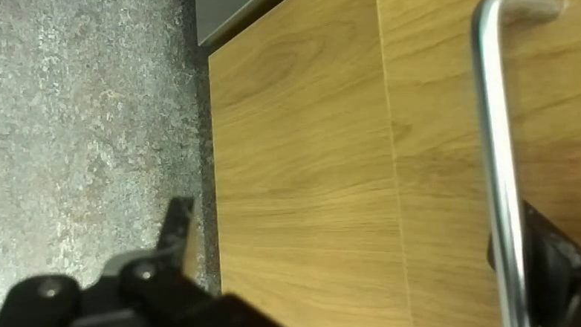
Of the spot at pixel [112, 292] and the spot at pixel [250, 272], the one farther from the camera is the spot at pixel [250, 272].
The spot at pixel [299, 258] appears at a camera distance of 0.62 meters.
The spot at pixel [307, 1] sits 0.59 meters from the camera.
Out of the spot at pixel [320, 93] and the spot at pixel [34, 270], the one further from the camera is the spot at pixel [34, 270].
Seen from the camera, the spot at pixel [162, 175] lies at a depth of 0.88 meters.
Measured point to point, the spot at pixel [112, 292] and the spot at pixel [320, 93] are 0.47 meters apart.
A string stretched from the spot at pixel [307, 1] to the spot at pixel [34, 270] would measure 0.54 meters.
